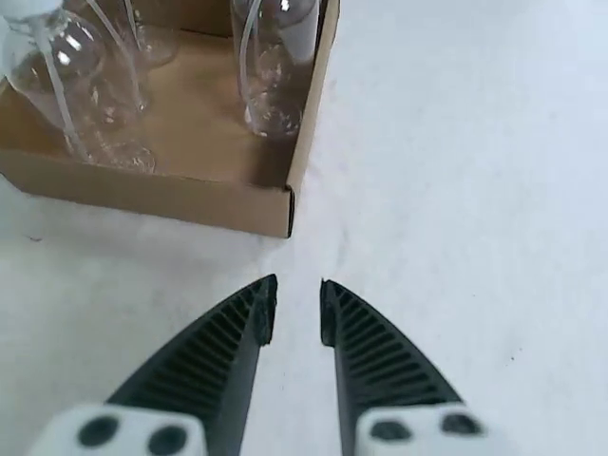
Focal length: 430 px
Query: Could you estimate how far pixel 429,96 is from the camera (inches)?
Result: 11.5 in
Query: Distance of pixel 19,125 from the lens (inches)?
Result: 8.8 in
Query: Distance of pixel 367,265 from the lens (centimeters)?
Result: 23.2 cm
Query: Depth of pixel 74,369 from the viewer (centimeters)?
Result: 19.8 cm
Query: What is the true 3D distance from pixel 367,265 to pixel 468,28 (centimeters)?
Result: 21.7 cm
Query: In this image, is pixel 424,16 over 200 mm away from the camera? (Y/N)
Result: Y
